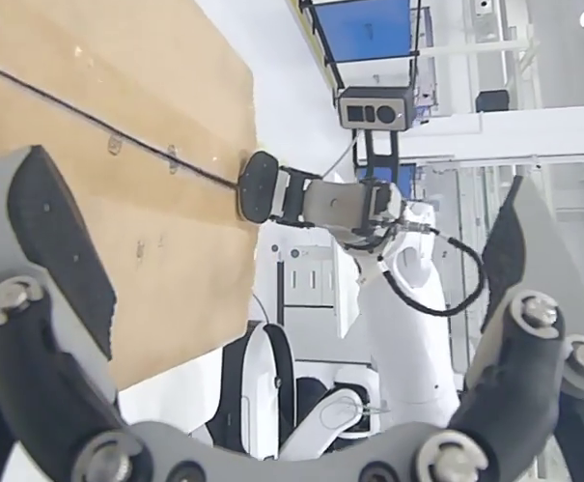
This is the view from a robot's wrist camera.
From where this photo was taken, how far away is the box at (61, 75) (cm)? Tell me briefly.
17.3 cm or so.
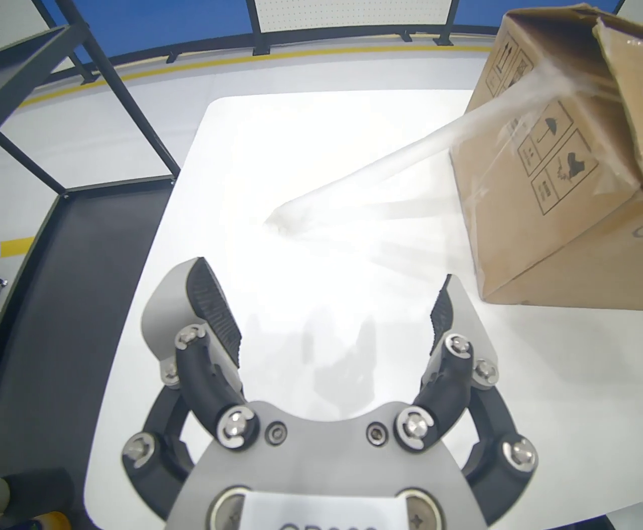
From where this photo was taken, how far away is pixel (283, 281) (cm)? Tell me briefly.
26.5 cm or so.
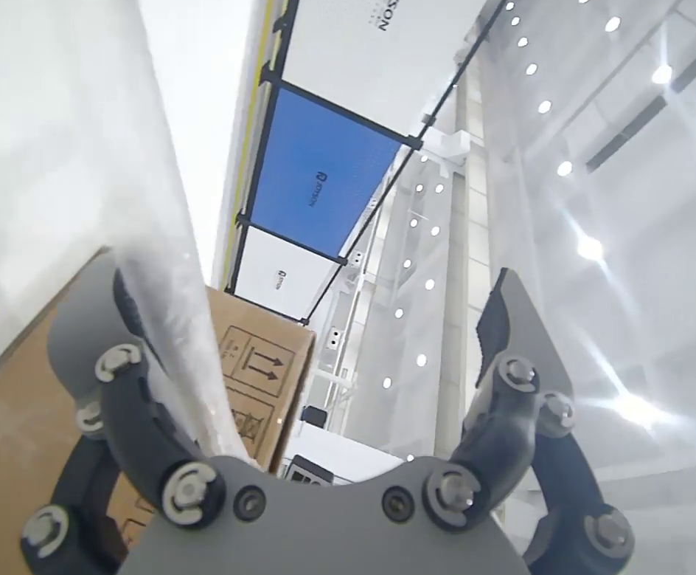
From where this photo was taken, how far away is pixel (374, 141) (cm)? Tell me briefly.
237.5 cm or so.
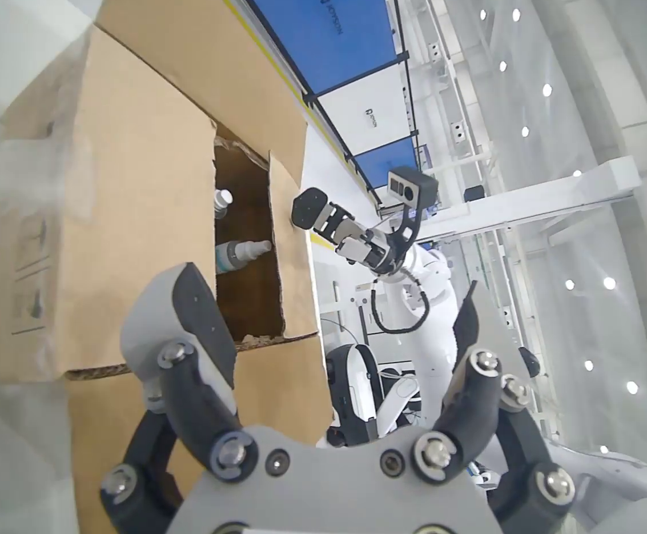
From where this photo was taken, how far away is pixel (489, 31) (cm)? Tell me briefly.
480.3 cm or so.
